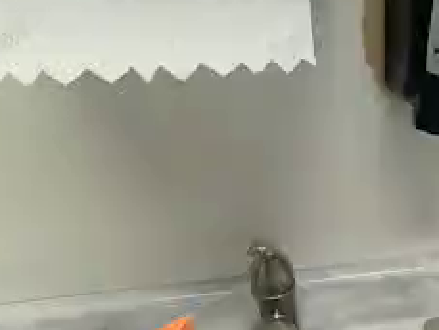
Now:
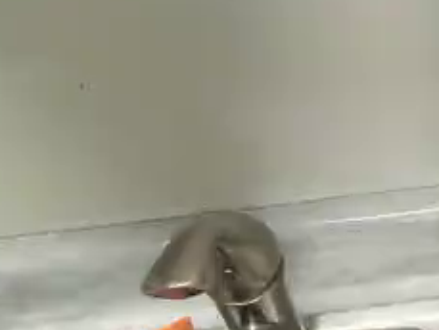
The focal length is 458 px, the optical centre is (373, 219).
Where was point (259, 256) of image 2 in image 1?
[282, 270]
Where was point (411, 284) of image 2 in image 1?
[372, 329]
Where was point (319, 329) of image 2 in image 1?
out of view
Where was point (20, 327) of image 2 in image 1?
out of view
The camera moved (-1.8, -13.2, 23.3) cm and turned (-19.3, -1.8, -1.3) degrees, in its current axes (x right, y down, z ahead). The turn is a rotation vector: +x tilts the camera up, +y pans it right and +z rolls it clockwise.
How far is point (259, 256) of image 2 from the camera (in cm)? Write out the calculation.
In image 1: (282, 270)
Lens distortion: small
Corrected for the turn = (282, 270) rotated by (19.3, 1.8, 1.3) degrees = (296, 112)
Disparity in y = 112 - 256 = -144 px
Pixels from centre = 112 - 219 = -107 px
Depth = (focal length · move down - pixels from centre · move ahead) / disparity = (458 · (-13.2) - (-107) · 23.3) / (-144) = (-6045.6 - (-2493.1)) / (-144) = -3552.5 / (-144) = 24.7 cm
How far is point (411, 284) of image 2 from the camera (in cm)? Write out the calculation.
In image 1: (372, 329)
Lens distortion: small
Corrected for the turn = (372, 329) rotated by (19.3, 1.8, 1.3) degrees = (386, 173)
Disparity in y = 173 - 284 = -111 px
Pixels from centre = 173 - 219 = -46 px
Depth = (focal length · move down - pixels from centre · move ahead) / disparity = (458 · (-13.2) - (-46) · 23.3) / (-111) = (-6045.6 - (-1071.8)) / (-111) = -4973.8 / (-111) = 44.8 cm
